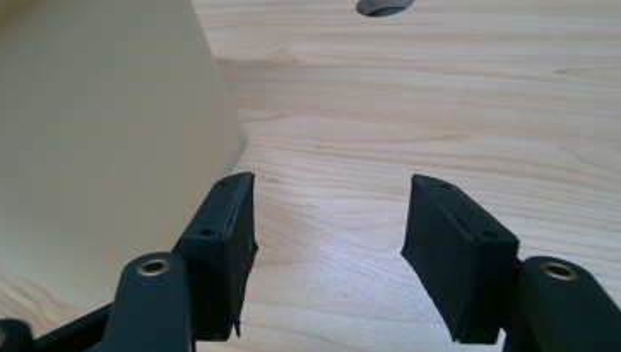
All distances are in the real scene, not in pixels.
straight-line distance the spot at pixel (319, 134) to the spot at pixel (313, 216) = 0.06 meters
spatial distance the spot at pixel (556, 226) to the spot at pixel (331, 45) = 0.21 meters
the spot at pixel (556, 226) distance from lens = 0.16 meters
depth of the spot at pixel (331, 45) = 0.30 meters
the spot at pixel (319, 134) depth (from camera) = 0.23 meters
